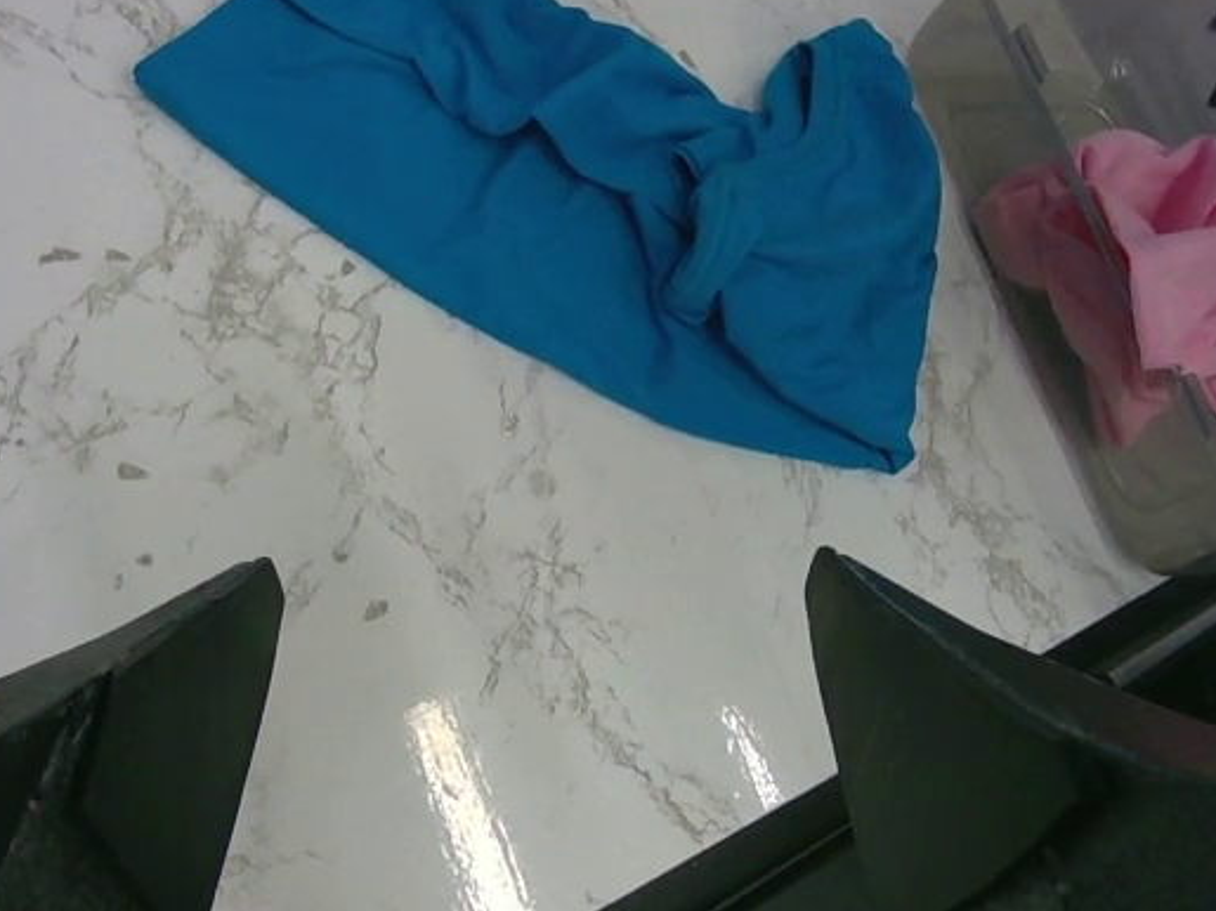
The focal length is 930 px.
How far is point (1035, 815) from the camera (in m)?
0.079
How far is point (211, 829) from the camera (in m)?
0.120
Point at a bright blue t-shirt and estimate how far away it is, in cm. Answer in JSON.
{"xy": [563, 225], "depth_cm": 45.2}
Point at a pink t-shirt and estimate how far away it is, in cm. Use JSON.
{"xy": [1172, 270], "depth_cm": 48.8}
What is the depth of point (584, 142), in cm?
44.9
